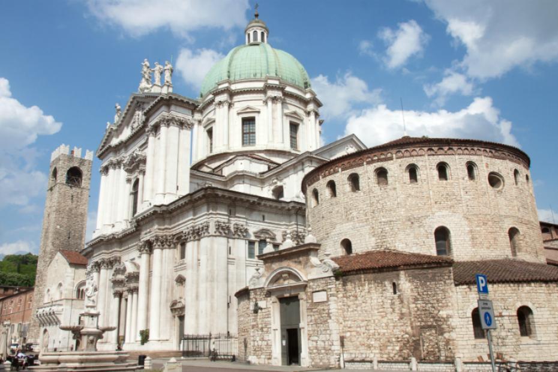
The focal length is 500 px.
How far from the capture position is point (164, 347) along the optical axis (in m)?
33.7

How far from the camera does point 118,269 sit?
140 ft

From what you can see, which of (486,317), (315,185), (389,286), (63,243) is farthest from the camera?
(63,243)

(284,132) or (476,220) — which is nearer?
(476,220)

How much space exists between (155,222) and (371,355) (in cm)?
2182

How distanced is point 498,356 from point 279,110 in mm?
32897

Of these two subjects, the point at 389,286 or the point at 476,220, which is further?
the point at 476,220

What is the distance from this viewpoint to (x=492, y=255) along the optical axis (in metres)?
22.9

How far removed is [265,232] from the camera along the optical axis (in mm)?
36094

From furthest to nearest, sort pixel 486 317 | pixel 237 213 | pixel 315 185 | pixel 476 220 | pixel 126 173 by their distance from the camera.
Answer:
pixel 126 173 → pixel 237 213 → pixel 315 185 → pixel 476 220 → pixel 486 317

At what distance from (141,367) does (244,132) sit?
29.9 meters

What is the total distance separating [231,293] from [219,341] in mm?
3287

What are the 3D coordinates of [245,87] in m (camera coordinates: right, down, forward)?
(-3.21, -9.52, 48.38)

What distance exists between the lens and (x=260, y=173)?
41594 mm

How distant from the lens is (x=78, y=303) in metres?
54.5

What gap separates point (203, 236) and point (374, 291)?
15.7 metres

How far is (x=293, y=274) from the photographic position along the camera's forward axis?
878 inches

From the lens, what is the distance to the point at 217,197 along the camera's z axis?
3356 centimetres

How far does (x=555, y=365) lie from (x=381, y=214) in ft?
32.2

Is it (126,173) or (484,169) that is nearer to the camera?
(484,169)

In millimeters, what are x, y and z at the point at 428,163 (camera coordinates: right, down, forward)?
(7342, -1103, 24609)

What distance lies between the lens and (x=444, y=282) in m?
19.2

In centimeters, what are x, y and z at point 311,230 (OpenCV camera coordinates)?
(186, 254, 2856)
